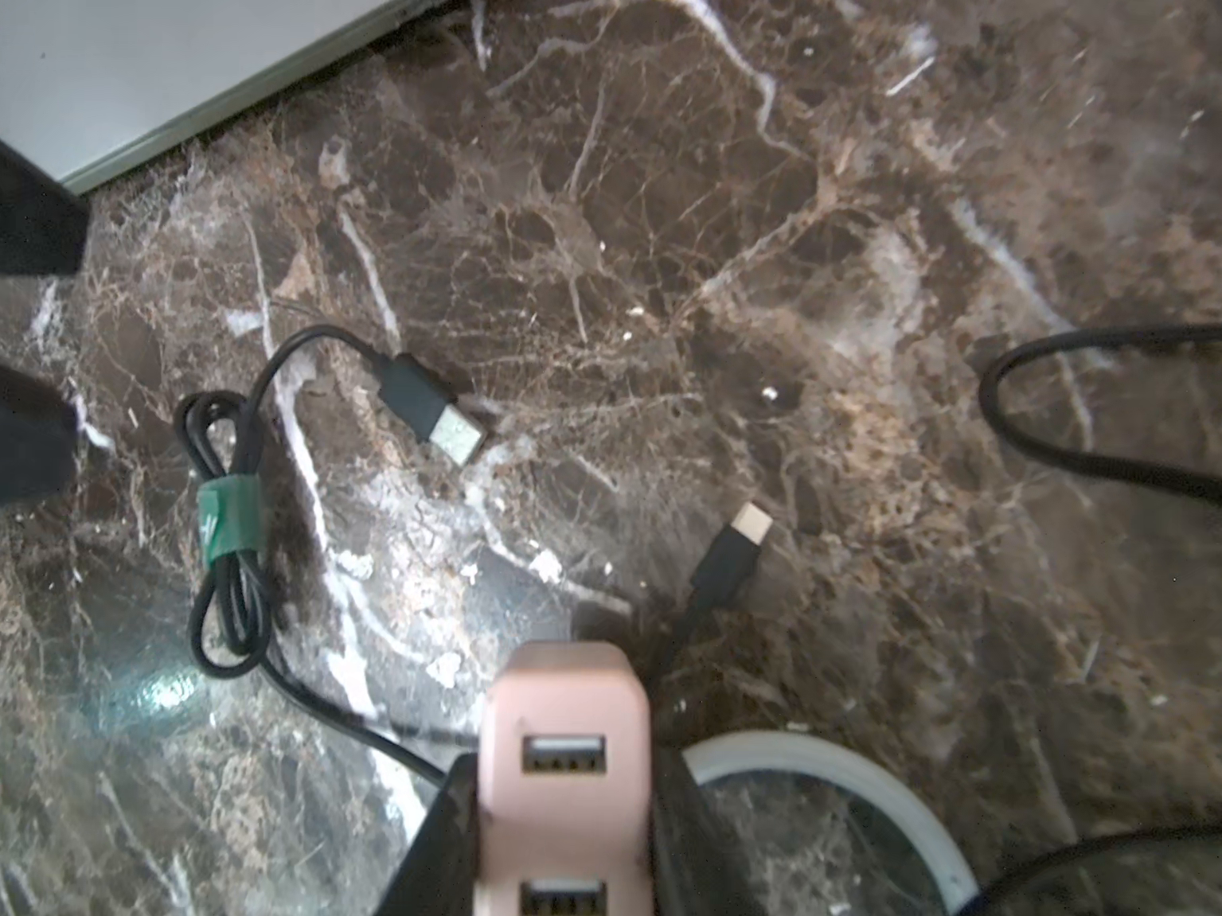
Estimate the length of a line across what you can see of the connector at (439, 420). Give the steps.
Real size ≈ 3.7 cm
Edges: (385, 363), (472, 455)
Size in pixels = √((472 - 385)² + (455 - 363)²) = 127 px
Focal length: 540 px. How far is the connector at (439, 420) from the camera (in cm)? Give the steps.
Distance = focal length · real size / size in pixels = 540 · 3.7 / 127 = 15.7 cm
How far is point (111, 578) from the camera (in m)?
0.181
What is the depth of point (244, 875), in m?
0.158
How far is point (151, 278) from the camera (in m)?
0.188
